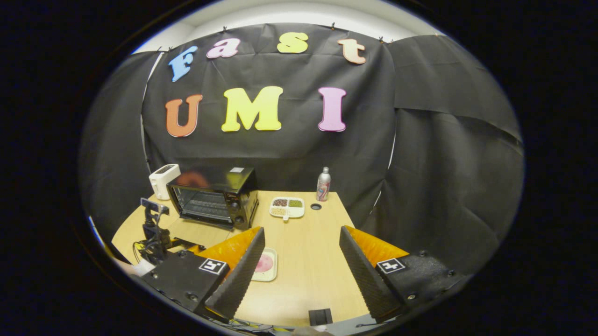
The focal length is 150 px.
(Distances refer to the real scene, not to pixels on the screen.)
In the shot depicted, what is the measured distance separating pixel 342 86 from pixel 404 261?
3.117 ft

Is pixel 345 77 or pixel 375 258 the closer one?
pixel 375 258

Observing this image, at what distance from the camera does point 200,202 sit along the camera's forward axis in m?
0.572

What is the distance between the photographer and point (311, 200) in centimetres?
76.7

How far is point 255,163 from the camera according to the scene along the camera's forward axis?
867 millimetres

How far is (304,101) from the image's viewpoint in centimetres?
76.3

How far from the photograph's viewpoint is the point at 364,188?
97.6 cm

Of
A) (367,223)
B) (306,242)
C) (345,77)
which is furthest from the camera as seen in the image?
(367,223)

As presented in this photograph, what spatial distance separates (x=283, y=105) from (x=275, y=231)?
0.727 metres

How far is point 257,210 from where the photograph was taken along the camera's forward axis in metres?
0.655

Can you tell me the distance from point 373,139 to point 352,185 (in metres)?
0.373

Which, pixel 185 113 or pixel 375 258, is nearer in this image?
pixel 375 258

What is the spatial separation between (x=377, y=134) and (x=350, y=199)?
0.540 m

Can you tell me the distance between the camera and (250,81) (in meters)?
0.693

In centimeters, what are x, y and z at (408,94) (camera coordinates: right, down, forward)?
(67.9, -54.6, 61.6)

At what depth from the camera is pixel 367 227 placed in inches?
42.39

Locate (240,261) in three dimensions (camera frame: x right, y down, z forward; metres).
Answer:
(-0.042, 0.073, 0.083)

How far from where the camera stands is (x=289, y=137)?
32.64 inches

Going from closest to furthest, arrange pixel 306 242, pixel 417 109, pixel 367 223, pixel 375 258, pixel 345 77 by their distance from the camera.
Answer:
1. pixel 375 258
2. pixel 306 242
3. pixel 417 109
4. pixel 345 77
5. pixel 367 223

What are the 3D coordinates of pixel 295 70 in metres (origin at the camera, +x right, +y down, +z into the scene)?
(-0.028, -0.680, 0.689)

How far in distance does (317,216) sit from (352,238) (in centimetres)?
54.3

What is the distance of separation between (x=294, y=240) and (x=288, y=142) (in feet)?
1.935
